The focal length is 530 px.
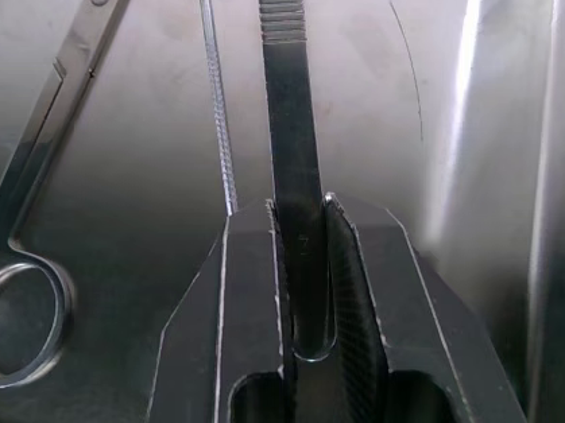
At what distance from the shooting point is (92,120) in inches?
4.72

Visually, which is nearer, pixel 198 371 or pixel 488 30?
pixel 198 371

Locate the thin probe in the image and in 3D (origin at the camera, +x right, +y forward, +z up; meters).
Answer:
(215, 80), at (-0.016, 0.122, 0.031)

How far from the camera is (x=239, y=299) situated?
0.07m

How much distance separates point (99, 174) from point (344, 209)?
0.06m

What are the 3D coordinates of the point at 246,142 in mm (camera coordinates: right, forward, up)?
(-8, 116, 15)

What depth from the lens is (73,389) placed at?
9.9 cm

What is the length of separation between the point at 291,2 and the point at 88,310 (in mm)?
75

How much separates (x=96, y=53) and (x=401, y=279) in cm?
9.6

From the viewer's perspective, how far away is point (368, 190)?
0.12 meters

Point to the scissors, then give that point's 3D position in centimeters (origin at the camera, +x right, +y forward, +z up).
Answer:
[18, 212], at (-5.9, 11.3, 0.0)

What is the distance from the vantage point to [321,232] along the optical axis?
95 millimetres

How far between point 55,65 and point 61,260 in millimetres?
51

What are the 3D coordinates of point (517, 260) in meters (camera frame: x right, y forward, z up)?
(0.043, 0.099, -0.009)

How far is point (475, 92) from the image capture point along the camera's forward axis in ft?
0.39

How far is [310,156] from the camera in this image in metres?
0.10

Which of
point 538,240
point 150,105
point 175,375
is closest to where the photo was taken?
point 175,375

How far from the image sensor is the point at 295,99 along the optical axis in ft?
0.33

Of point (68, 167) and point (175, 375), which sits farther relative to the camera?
point (68, 167)
